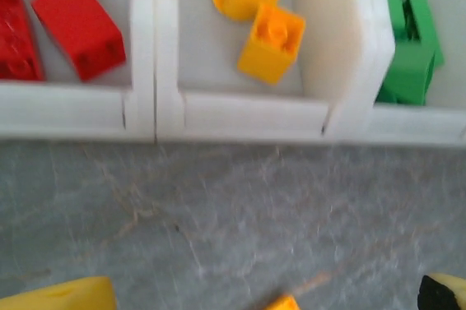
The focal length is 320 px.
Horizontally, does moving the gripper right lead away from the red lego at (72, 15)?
Yes
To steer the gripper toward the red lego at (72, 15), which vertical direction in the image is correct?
up
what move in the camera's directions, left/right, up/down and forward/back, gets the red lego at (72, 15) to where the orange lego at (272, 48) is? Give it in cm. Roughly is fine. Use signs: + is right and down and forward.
11, 1, 3
